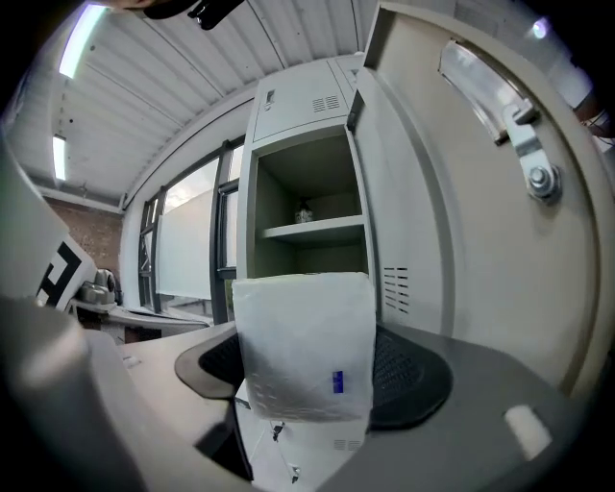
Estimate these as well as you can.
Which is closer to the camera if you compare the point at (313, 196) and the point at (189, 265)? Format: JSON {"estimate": "point at (313, 196)"}
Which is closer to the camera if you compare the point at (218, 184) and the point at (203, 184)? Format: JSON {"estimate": "point at (218, 184)"}
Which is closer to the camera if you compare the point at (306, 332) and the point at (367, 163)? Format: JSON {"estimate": "point at (306, 332)"}
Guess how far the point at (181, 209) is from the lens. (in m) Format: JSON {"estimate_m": 1.56}
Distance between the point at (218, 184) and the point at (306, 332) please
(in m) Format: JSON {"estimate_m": 1.63}
